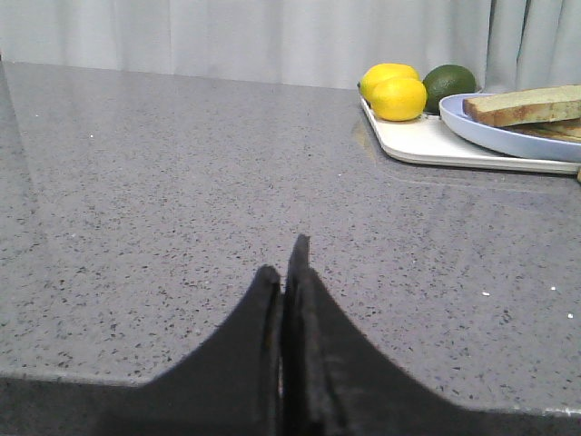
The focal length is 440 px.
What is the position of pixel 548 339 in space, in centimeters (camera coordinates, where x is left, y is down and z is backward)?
(-13.0, 7.1, -22.6)

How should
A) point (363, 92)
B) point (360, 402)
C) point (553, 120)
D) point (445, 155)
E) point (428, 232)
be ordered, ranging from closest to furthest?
point (360, 402)
point (428, 232)
point (445, 155)
point (553, 120)
point (363, 92)

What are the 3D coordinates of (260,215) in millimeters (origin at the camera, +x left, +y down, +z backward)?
(23, 13, -325)

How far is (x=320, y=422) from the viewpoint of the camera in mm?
63

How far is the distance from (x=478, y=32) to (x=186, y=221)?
61.0 cm

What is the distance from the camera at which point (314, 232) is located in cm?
30.8

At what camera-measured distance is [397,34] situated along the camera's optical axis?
0.73 meters

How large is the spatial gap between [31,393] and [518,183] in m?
0.41

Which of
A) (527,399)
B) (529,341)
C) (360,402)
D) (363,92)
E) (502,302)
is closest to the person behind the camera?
(360,402)

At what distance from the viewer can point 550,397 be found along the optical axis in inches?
7.59

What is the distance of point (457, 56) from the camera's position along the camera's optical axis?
2.446 feet

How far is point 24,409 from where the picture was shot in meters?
0.18

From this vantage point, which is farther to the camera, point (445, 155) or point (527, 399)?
point (445, 155)

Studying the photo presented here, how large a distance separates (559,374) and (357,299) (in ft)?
0.32

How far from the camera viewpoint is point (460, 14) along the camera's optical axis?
27.91 inches

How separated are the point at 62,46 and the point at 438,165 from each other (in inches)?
25.62

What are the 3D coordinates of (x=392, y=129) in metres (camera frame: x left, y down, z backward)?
(-0.125, -0.084, -0.550)

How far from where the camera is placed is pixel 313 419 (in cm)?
6.4

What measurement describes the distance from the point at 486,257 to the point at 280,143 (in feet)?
0.82

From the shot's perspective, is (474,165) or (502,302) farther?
(474,165)

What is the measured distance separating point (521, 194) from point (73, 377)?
1.197 feet

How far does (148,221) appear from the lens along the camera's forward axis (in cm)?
30.8

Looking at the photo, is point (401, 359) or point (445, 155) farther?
point (445, 155)
